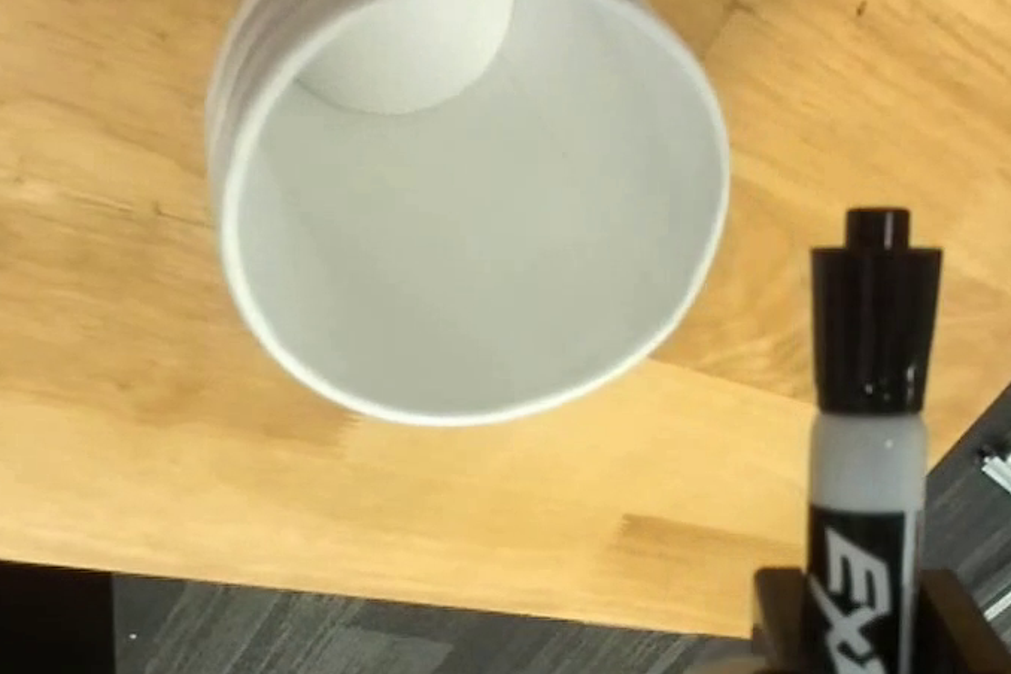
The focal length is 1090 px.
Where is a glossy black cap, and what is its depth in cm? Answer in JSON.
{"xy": [873, 275], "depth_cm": 15.4}
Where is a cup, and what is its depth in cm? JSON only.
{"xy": [468, 145], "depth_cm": 26.7}
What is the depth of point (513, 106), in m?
0.266
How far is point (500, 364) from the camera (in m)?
0.229
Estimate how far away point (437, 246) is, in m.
0.242
